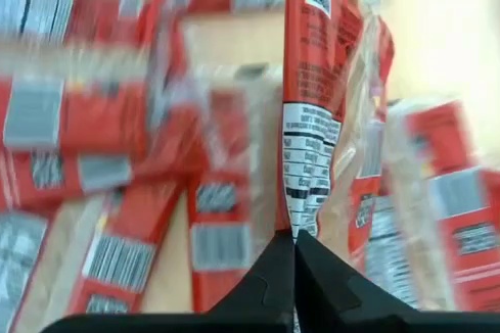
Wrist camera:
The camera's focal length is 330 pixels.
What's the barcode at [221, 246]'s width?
around 3.7 centimetres
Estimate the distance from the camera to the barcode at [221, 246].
around 20.5 centimetres
